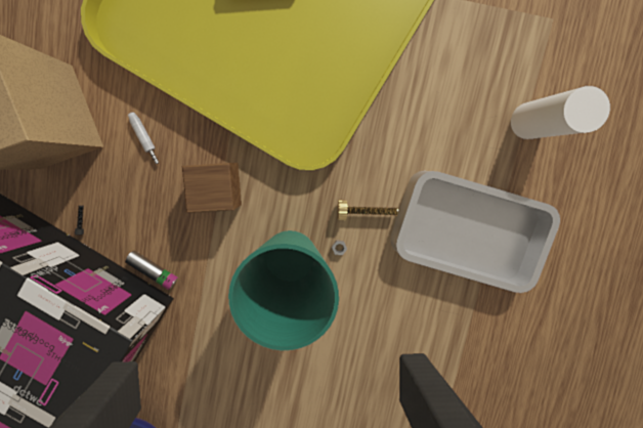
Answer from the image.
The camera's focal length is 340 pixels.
- Does aligning the hand with the battery at (x=151, y=269) involve moving right?
= nope
- Does aligning the hand with the nut involve moving right?
= yep
- Does aligning the hand with the plug involve moving right?
= nope
